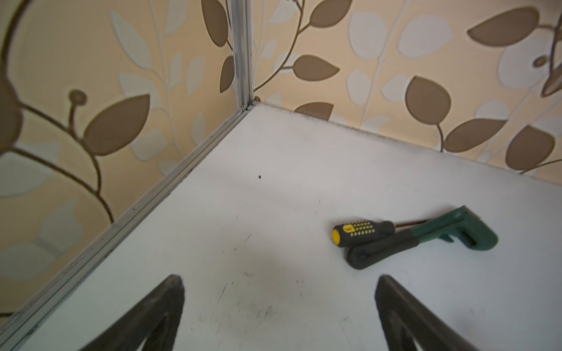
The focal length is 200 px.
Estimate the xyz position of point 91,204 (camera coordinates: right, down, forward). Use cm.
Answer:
(-26.1, 3.7, 27.0)

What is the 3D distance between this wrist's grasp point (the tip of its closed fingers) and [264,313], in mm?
150

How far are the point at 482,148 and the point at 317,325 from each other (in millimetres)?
506

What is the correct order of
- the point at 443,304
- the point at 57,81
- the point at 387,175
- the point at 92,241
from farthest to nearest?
1. the point at 387,175
2. the point at 92,241
3. the point at 443,304
4. the point at 57,81

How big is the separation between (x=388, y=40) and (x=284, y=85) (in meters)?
0.239

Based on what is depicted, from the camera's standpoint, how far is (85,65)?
0.221m

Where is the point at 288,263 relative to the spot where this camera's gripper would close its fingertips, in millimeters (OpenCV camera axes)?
(10, 54, 156)

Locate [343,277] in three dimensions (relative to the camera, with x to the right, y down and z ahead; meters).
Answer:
(0.078, 0.119, 0.244)

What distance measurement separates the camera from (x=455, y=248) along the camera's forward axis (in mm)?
285

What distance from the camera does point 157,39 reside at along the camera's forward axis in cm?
29.0

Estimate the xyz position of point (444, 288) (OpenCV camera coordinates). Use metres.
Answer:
(0.205, 0.133, 0.245)

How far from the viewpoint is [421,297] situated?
23.6 cm

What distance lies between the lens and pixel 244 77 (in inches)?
20.14

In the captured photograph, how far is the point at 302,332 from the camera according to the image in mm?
204

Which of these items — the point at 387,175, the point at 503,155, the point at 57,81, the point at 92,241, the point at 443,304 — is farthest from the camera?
the point at 503,155

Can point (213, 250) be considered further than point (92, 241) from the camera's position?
No

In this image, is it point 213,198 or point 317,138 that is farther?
point 317,138

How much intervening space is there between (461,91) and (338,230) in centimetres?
38.3

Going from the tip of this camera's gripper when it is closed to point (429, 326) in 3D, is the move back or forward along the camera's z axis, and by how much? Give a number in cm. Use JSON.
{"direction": "back", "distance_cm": 3.0}

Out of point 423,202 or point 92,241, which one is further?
point 423,202

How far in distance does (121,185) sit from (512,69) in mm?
681

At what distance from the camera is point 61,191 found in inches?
9.28

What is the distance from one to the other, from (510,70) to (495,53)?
0.041m

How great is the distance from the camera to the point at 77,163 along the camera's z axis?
0.795 ft

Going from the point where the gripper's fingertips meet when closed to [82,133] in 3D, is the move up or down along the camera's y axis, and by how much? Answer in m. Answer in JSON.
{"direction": "up", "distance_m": 0.098}

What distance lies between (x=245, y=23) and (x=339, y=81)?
0.804 ft

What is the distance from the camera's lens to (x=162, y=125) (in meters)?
0.342
